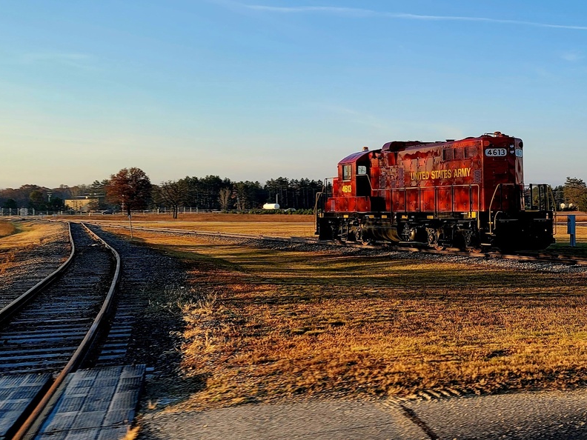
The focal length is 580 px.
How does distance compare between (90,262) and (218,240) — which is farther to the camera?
(218,240)

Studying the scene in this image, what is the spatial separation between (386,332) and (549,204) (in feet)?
46.4

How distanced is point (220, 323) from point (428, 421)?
521 cm

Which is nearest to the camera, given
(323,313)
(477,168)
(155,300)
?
(323,313)

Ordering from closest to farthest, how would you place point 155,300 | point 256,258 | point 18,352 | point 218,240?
point 18,352 < point 155,300 < point 256,258 < point 218,240

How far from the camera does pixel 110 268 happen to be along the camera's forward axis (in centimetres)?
1939

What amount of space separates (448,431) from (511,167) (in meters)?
17.8

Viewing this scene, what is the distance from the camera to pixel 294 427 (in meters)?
4.59

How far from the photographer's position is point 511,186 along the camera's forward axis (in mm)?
20460

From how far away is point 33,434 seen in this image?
460 centimetres

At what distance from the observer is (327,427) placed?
4.57 metres

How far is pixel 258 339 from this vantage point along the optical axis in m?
8.13

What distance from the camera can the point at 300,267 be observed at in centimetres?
2003

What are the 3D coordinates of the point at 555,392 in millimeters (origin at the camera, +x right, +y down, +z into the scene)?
(2460, 1619, 5353)

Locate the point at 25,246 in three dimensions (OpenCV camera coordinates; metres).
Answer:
(-15.47, 1.52, 34.38)

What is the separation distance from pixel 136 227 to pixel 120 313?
182 ft

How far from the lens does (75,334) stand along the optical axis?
9.09 metres

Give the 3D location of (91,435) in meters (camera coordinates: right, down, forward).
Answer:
(-1.55, 1.66, 4.55)

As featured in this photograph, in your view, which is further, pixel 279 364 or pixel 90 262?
pixel 90 262

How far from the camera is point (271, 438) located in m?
4.36

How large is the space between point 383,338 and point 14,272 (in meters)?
15.1

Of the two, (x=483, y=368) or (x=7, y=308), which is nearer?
(x=483, y=368)

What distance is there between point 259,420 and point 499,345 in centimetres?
392
